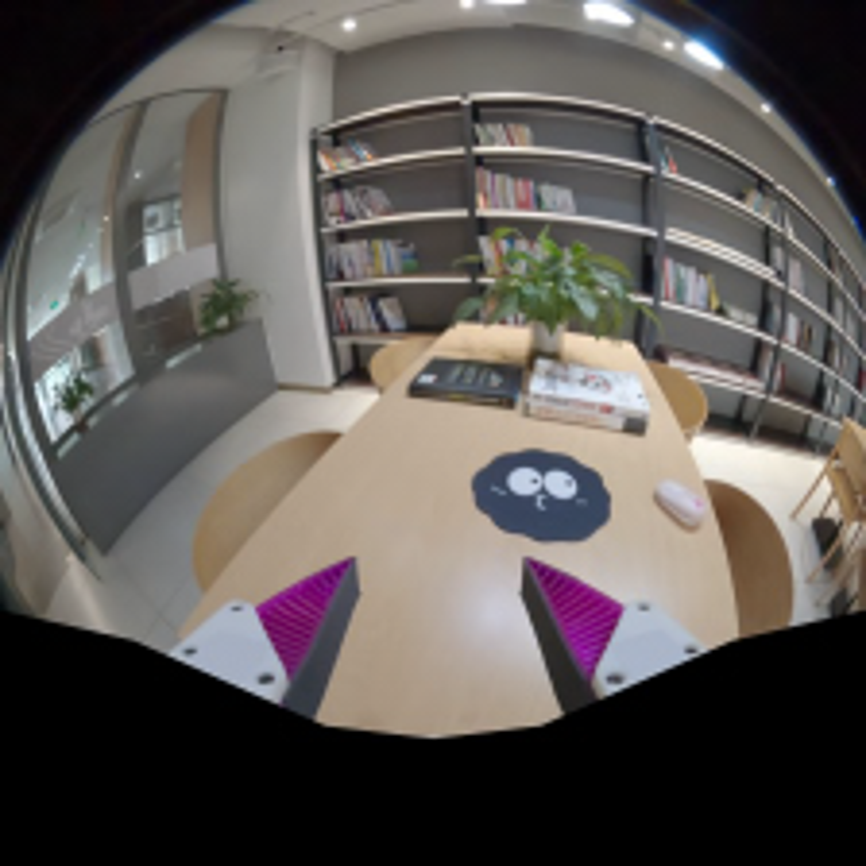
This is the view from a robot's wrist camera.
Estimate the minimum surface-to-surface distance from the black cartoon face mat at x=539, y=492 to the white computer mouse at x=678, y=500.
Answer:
8 cm
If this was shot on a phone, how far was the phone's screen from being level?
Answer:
56°
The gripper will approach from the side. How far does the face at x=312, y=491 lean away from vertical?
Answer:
90°
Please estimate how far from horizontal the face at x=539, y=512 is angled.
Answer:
1°
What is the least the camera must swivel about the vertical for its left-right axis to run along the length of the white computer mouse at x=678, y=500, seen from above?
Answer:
60°
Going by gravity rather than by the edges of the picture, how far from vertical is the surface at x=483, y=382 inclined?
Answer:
89°
